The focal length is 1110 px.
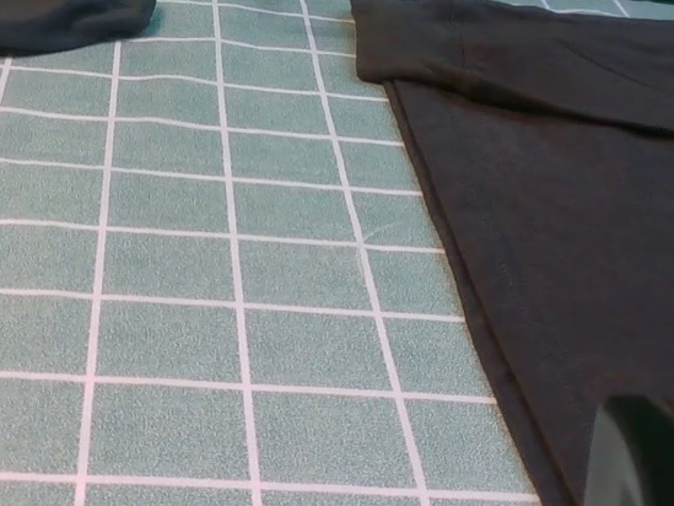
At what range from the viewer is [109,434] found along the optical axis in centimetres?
31.5

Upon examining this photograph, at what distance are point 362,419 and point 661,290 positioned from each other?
0.478ft

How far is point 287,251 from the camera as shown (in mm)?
402

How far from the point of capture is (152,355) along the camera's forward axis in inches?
13.56

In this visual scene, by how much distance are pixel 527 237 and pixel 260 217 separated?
10.5cm

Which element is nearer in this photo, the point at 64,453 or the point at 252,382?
the point at 64,453

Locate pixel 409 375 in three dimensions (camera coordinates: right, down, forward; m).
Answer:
(0.023, 0.039, 0.360)

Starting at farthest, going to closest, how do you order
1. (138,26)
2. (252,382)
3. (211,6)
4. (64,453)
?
1. (211,6)
2. (138,26)
3. (252,382)
4. (64,453)

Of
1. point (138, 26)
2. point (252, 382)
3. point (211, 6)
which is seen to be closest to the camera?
point (252, 382)

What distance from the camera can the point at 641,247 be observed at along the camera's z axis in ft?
1.467

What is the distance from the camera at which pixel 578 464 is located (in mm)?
340

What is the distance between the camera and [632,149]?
511mm

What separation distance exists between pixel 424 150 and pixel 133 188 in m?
0.131

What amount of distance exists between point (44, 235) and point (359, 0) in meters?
0.253

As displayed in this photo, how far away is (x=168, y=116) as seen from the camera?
464 millimetres

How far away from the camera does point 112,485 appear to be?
0.985 feet

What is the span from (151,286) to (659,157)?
254 mm

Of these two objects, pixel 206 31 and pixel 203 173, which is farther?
pixel 206 31

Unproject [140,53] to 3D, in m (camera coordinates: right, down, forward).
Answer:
(-0.091, -0.093, 0.507)

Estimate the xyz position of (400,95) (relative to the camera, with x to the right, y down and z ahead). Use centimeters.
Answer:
(3.0, -7.4, 51.6)

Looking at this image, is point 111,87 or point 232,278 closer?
point 232,278

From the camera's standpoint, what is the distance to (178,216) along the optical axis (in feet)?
1.340

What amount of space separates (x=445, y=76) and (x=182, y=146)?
0.482 ft
